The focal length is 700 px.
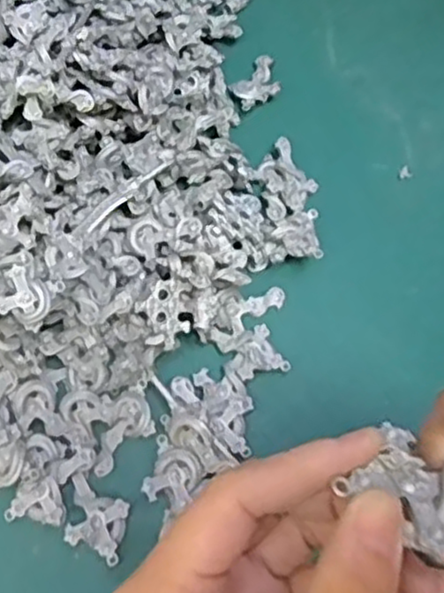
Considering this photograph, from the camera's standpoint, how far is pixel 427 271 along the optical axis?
430 millimetres

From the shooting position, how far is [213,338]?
39.9 centimetres

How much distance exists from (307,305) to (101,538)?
0.167 meters

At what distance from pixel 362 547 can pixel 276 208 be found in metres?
0.268

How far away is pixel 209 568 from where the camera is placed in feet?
0.611

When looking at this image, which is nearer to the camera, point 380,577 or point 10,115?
point 380,577

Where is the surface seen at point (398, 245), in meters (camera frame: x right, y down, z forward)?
(0.103, -0.033, 0.435)

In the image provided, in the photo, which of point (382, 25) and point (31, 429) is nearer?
point (31, 429)

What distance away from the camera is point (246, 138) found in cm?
44.9

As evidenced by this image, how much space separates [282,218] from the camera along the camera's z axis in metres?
0.423

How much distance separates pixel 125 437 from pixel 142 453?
0.012 metres

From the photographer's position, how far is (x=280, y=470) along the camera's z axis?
0.193 meters

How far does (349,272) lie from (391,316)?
0.033 m

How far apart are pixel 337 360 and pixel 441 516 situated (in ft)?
0.721

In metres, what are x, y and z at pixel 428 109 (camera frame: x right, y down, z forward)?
(0.136, -0.125, 0.472)

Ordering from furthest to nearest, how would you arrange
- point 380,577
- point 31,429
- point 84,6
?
point 84,6
point 31,429
point 380,577

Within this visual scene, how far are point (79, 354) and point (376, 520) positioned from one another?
0.759ft

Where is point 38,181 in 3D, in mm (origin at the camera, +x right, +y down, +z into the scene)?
(-102, -63, 374)

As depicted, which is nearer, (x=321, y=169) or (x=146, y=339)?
(x=146, y=339)

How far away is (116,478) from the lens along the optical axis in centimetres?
37.6

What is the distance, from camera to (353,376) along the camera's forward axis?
406 millimetres

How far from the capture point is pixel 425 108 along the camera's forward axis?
18.60 inches

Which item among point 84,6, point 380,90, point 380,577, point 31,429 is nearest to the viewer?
point 380,577
